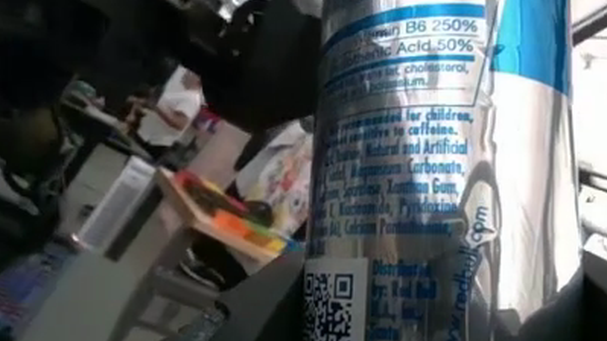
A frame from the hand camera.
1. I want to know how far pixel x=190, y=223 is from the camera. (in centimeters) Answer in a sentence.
The camera sees pixel x=190, y=223 at a depth of 217.3 cm.
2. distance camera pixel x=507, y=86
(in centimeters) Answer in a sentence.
Pixel x=507, y=86 has a depth from the camera of 8.5 cm.
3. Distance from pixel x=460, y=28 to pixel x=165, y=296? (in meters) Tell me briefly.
Straight-line distance, pixel x=165, y=296 to pixel x=460, y=28: 2.332 m.
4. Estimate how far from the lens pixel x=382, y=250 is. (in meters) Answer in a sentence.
Looking through the camera, pixel x=382, y=250 is about 0.083 m away.
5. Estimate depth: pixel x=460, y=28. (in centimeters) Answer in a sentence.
The camera is separated from pixel x=460, y=28 by 8.8 cm.
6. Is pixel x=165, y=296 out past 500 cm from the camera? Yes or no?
no
